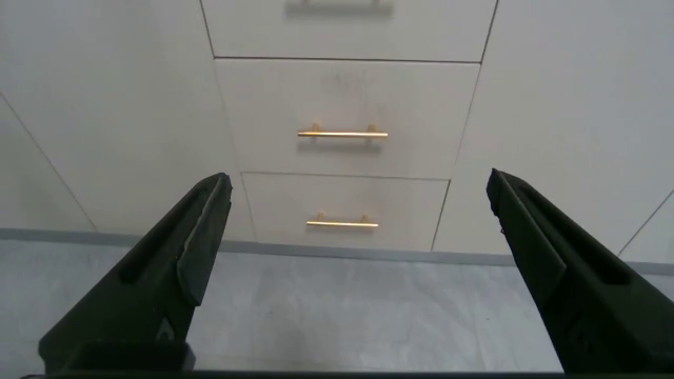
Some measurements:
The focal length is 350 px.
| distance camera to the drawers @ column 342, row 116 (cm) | 59 |
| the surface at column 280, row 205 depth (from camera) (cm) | 74 |
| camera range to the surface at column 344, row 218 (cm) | 76 |
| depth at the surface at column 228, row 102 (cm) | 58 |
